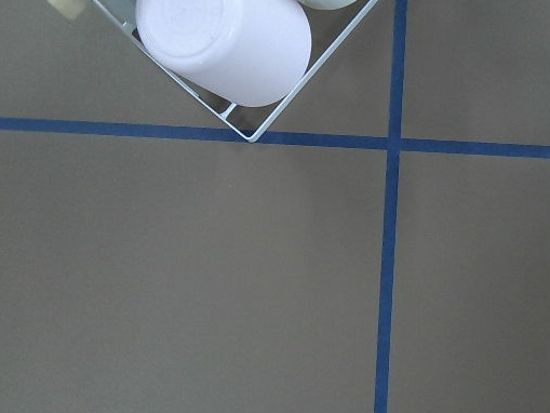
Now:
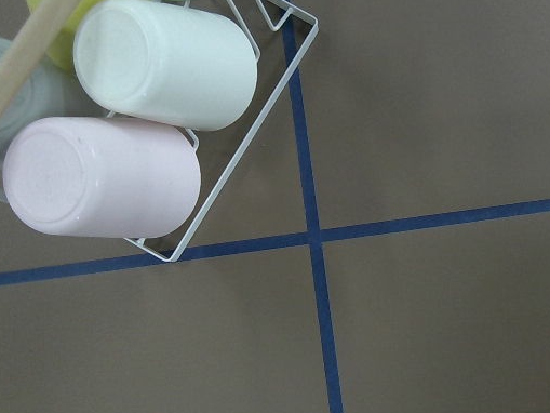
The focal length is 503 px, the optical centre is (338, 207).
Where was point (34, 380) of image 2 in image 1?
[101, 229]
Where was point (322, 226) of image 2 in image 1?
[403, 135]
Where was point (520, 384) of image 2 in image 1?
out of view
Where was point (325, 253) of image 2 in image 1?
[401, 162]
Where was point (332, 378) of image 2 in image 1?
[386, 282]
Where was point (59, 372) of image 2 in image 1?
[127, 226]
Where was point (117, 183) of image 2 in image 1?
[248, 32]
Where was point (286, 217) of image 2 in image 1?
[370, 119]
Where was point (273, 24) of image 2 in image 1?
out of view
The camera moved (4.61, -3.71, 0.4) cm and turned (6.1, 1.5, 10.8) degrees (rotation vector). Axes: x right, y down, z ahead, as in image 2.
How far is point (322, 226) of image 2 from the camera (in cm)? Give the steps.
Match in image 1: (403, 135)
Lens distortion: small
Without the rotation = (403, 135) rotated by (-6.1, -1.5, -10.8) degrees = (380, 179)
Disparity in x = 380 - 322 = 58 px
Pixels from centre = 380 - 338 = 42 px
Depth = (focal length * move right - pixels from centre * move ahead) / disparity = (503 * 4.61 - 42 * 0.4) / 58 = (2318.83 - 16.8) / 58 = 2302.03 / 58 = 39.7 cm
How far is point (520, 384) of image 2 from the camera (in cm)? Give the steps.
Match in image 1: out of view, so can't triangulate
Estimated depth ~ 37.8 cm
